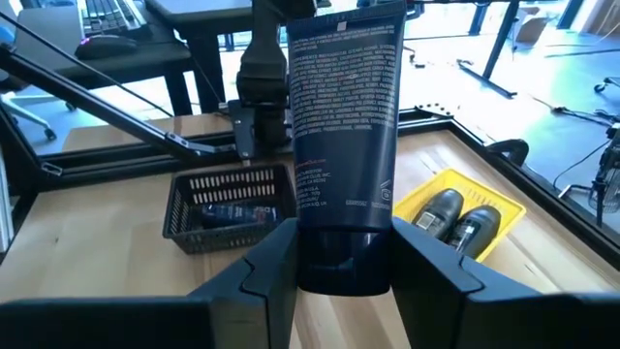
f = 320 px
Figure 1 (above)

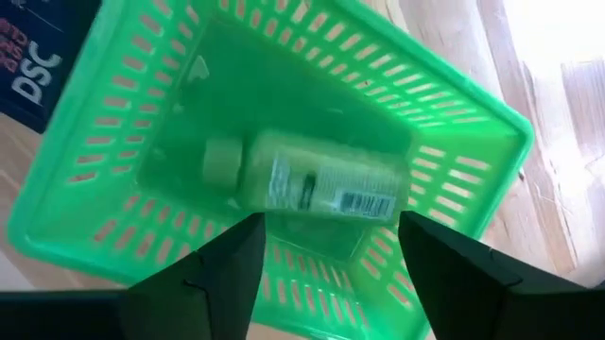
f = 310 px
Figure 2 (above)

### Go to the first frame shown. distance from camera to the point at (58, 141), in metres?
About 1.93 meters.

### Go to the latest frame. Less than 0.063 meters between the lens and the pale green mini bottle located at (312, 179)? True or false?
false

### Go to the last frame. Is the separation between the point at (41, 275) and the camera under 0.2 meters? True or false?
true

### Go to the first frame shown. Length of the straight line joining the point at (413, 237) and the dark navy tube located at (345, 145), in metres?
Close to 0.03 meters.

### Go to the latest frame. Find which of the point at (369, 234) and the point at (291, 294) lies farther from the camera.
The point at (369, 234), by depth.

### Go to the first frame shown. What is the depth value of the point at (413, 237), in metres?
Close to 0.09 meters.

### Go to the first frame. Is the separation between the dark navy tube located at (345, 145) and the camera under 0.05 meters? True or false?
false

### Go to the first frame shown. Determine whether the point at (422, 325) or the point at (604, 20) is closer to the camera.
The point at (422, 325) is in front.

